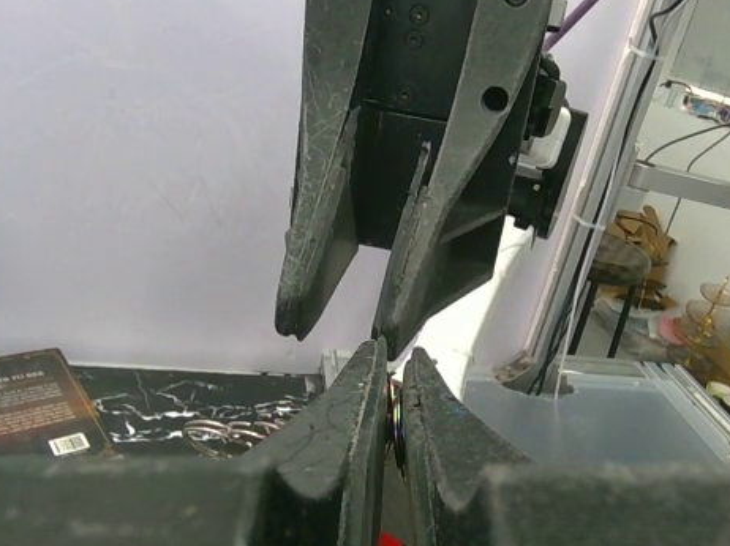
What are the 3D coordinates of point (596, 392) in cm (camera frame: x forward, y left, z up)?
(86.5, -33.1, -17.0)

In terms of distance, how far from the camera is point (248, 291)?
0.763 meters

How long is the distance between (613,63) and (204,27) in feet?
1.444

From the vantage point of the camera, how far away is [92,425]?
63.3 cm

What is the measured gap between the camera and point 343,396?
4.15 inches

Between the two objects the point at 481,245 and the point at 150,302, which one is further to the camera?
the point at 150,302

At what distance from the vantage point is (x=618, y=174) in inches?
28.26

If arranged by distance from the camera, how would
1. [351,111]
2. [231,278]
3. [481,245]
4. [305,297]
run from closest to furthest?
[305,297]
[351,111]
[481,245]
[231,278]

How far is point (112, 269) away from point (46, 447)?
0.712ft

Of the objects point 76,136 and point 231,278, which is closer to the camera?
point 76,136

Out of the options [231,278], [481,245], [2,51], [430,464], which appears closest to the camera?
[430,464]

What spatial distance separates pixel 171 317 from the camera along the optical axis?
0.764 m

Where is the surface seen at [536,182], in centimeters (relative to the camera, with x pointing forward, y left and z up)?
(57.4, -16.1, 8.5)

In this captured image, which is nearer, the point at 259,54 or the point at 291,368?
the point at 259,54

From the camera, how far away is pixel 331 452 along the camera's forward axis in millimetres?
82

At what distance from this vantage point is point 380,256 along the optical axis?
77.6 centimetres

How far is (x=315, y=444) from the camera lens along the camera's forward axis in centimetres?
8.5

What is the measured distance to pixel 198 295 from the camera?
75.6cm

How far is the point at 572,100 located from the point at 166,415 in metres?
0.568

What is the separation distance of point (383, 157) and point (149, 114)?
0.513 m

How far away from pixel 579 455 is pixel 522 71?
0.655 metres

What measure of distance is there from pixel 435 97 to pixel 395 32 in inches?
0.97

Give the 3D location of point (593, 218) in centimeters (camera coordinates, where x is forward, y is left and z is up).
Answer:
(74.7, -28.1, 6.7)
